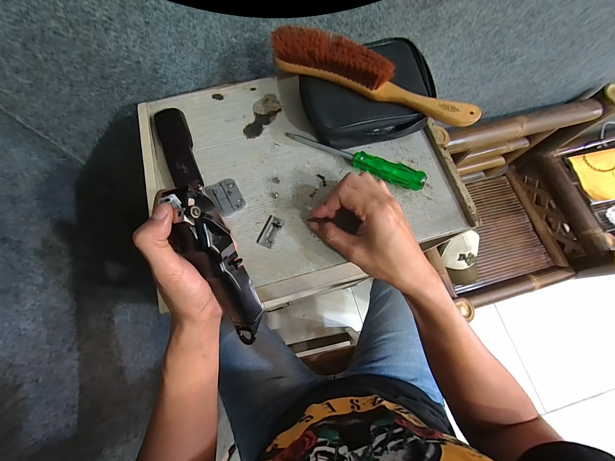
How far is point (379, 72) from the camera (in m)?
0.297
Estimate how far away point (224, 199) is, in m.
0.338
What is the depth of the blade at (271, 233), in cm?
32.8
